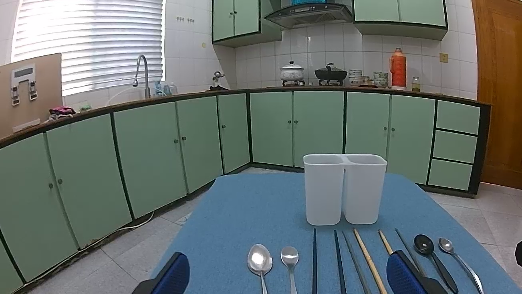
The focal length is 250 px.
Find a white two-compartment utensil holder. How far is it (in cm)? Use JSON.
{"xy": [329, 189], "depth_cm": 42.7}
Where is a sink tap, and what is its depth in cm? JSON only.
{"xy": [140, 57], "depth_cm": 140.3}
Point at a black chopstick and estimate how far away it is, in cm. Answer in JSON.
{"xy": [340, 267], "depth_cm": 33.9}
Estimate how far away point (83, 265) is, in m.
0.951
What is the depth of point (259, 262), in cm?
33.9
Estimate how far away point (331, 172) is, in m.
0.414
